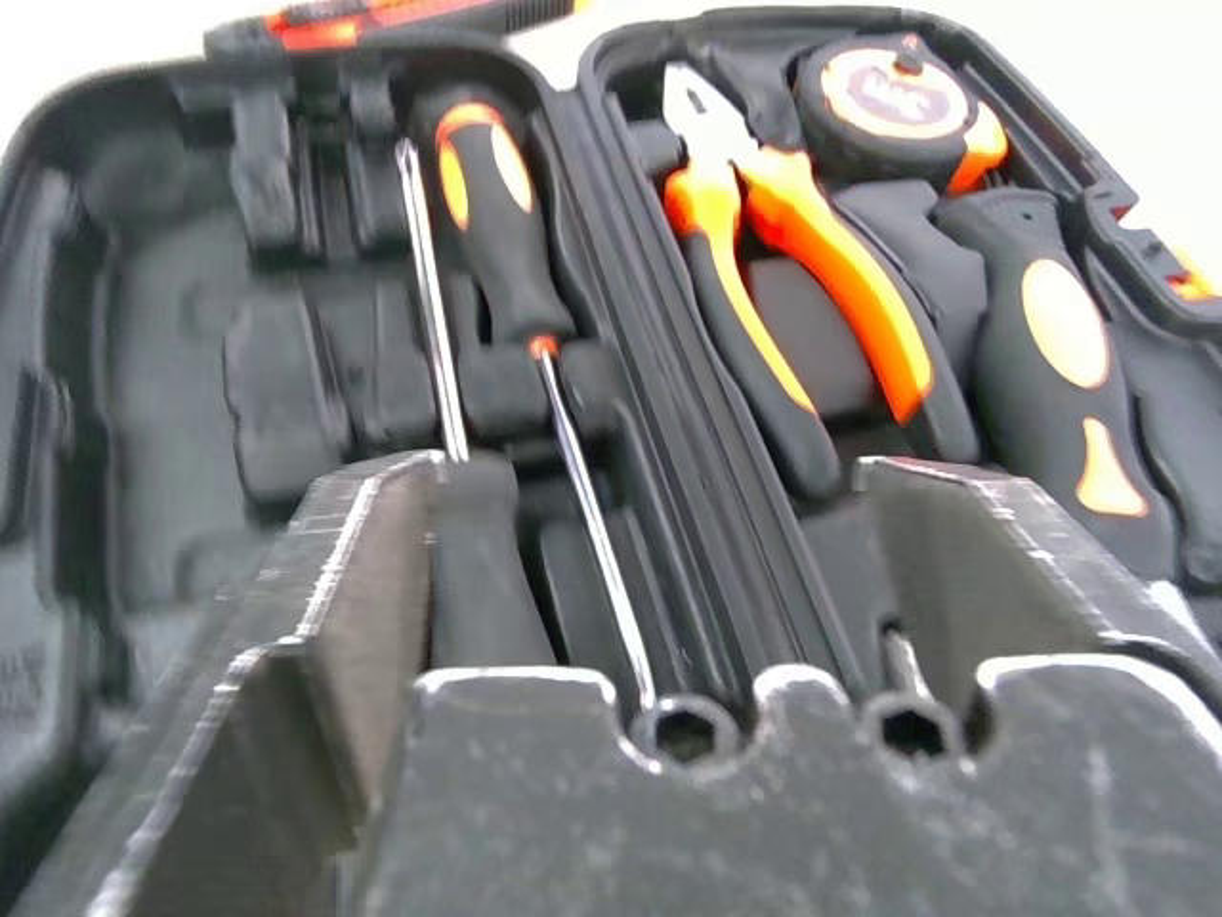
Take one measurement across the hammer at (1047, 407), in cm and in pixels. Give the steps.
Real size ≈ 3.5 cm
Edge pixels: (983, 429), (1123, 382)
Size in the image = √((1123 - 983)² + (429 - 382)²) = 148 px
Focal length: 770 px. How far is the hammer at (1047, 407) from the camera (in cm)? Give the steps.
Distance from the camera = focal length · real size / size in the image = 770 · 3.5 / 148 = 18.2 cm
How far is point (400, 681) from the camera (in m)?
0.08
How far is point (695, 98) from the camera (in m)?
0.23
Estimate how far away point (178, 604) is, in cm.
14.8
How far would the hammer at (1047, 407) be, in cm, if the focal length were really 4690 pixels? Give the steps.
Distance from the camera = focal length · real size / size in the image = 4690 · 3.5 / 148 = 110.9 cm
